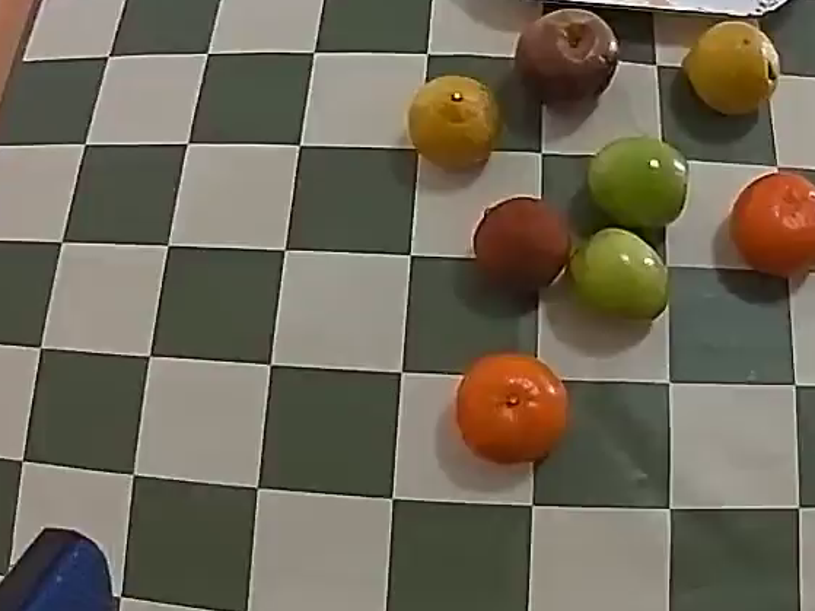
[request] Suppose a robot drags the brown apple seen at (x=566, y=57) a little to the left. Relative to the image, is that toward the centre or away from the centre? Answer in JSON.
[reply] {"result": "toward the centre"}
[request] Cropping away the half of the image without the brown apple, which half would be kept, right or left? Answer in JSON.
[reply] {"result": "right"}
